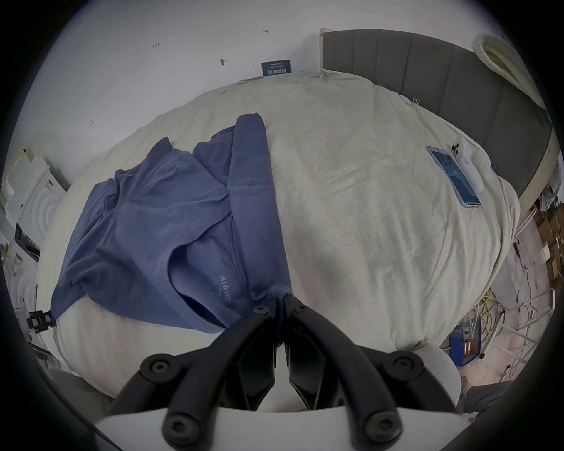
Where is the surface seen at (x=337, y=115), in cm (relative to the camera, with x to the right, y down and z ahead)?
(11.9, -23.9, 29.7)

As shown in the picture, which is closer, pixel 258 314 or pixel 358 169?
pixel 258 314

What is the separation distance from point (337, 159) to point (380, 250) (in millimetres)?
145

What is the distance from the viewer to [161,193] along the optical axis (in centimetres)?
22.3

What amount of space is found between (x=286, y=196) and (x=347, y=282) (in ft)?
0.388

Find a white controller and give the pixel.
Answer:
(468, 164)

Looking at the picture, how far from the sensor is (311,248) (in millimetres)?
164

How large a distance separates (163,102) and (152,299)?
3.686 feet

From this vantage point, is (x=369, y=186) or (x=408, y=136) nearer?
(x=369, y=186)

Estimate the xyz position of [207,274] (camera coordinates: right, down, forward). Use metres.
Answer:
(-0.079, 0.052, 0.161)

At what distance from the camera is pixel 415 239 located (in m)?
0.155

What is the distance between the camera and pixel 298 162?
228 mm

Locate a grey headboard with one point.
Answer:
(458, 77)

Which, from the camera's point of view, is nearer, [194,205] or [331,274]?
[331,274]

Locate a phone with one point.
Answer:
[454, 177]

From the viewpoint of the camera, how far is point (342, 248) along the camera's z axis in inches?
6.35

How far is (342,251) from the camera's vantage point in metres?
0.160

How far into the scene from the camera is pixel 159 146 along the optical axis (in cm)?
28.3

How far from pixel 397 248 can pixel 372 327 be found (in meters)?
0.087

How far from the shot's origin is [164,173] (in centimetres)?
24.0
